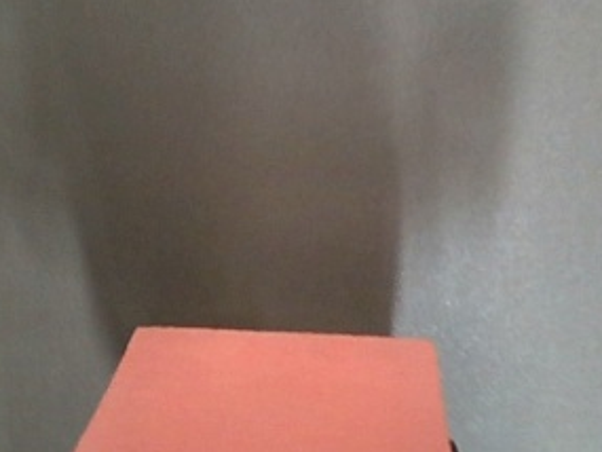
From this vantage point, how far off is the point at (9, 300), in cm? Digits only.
19.5
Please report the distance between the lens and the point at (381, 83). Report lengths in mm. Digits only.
173
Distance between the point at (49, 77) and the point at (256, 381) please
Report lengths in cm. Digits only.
8.0
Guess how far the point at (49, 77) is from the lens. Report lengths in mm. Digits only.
175
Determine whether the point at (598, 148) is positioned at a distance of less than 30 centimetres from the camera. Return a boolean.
true
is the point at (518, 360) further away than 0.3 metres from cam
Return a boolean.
false
